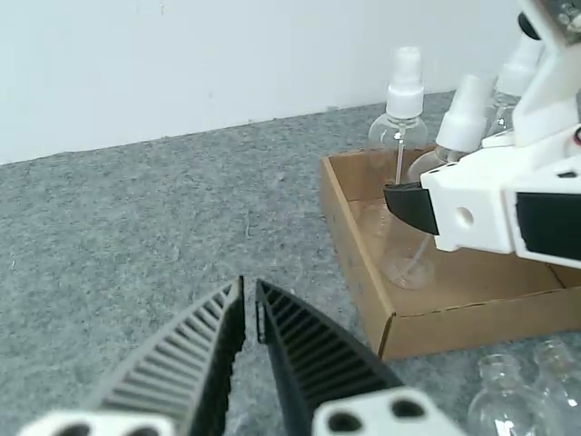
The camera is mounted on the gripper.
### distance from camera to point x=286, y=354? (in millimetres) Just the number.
97

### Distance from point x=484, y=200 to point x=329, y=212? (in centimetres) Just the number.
16.3

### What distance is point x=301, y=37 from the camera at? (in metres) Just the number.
0.429

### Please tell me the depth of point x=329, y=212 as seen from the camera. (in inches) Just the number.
12.8

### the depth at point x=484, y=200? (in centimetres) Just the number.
16.8

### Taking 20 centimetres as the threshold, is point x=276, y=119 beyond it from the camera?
yes

